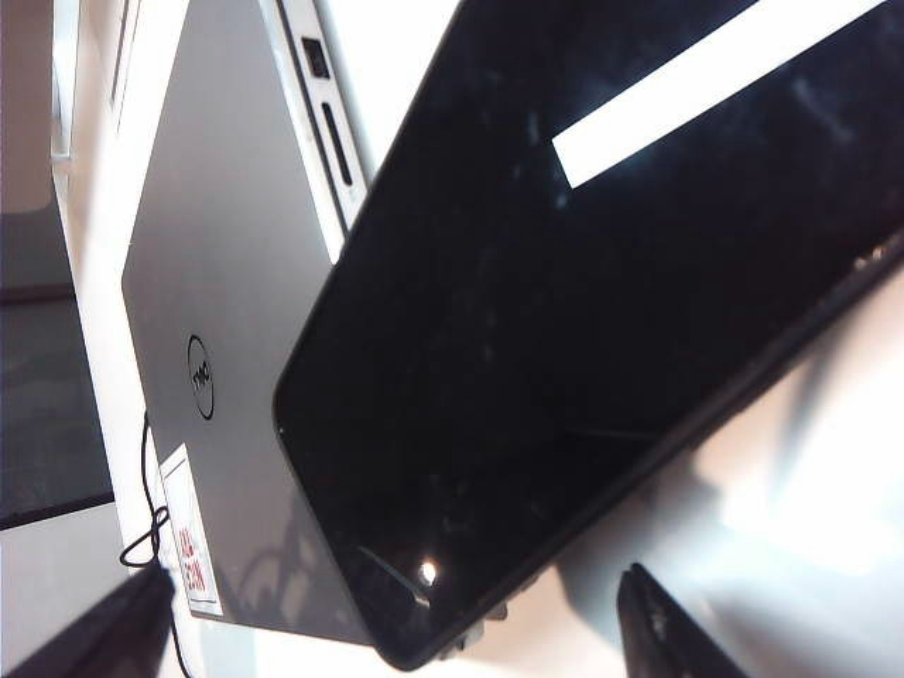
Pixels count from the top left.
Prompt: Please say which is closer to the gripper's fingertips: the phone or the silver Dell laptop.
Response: the phone

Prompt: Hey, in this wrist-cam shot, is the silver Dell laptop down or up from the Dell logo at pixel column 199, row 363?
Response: up

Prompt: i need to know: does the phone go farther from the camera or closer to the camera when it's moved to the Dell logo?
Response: farther

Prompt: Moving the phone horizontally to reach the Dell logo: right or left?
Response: left

